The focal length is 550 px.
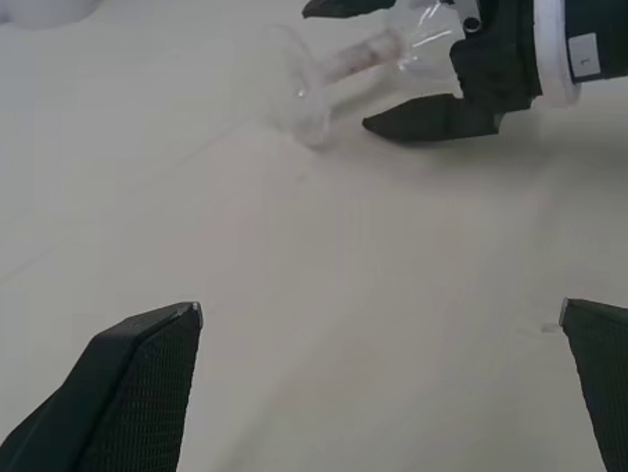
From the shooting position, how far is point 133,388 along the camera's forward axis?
2.79 inches

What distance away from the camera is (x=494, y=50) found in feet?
0.74

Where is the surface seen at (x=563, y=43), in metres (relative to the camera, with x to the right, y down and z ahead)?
(0.099, -0.076, 0.217)

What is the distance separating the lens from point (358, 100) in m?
0.35

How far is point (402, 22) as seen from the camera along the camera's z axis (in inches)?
10.91

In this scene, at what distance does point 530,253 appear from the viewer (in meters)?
0.23

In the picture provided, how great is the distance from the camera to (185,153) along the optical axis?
32.8cm

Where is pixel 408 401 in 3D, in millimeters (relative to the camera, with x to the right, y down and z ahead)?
(31, 55, 178)

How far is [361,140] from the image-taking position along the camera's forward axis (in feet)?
1.04

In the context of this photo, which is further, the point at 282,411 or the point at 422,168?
the point at 422,168

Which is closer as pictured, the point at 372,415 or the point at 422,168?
the point at 372,415

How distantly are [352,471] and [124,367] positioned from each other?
11.1 cm

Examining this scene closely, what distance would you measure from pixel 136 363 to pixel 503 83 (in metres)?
0.21

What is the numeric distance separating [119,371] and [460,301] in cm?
16.5

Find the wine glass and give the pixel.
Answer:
[298, 81]

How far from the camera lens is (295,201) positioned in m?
0.28

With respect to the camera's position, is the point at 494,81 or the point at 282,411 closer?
the point at 282,411

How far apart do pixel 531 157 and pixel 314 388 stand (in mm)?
174
